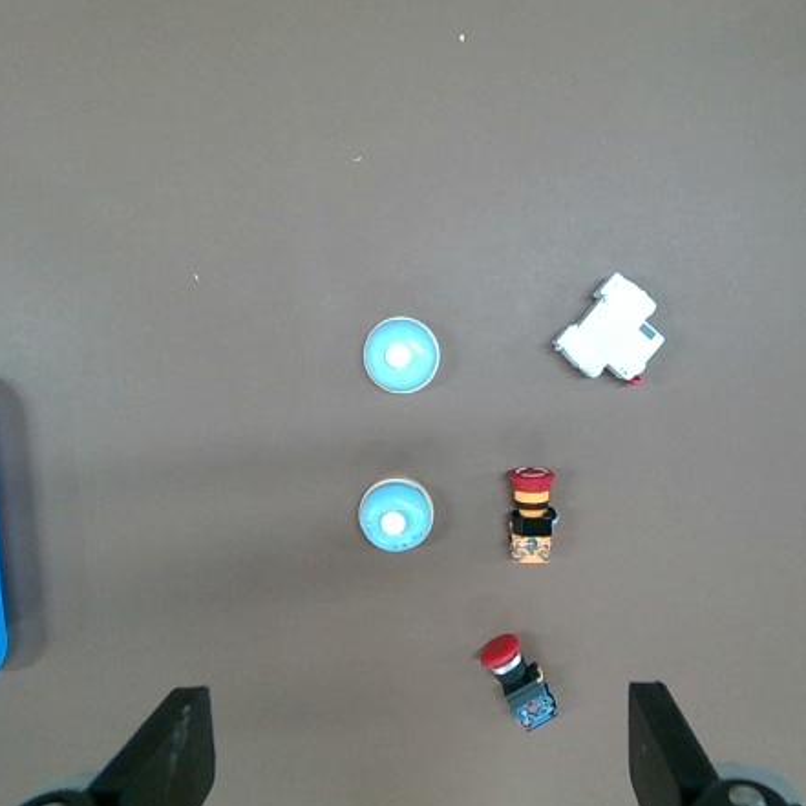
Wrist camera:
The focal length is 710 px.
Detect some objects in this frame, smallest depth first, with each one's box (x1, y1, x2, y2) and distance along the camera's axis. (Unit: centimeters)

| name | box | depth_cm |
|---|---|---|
| white toy car | [554, 274, 665, 384] | 56.5 |
| small toy figure | [508, 466, 557, 563] | 59.1 |
| small toy figure | [481, 634, 557, 731] | 60.8 |

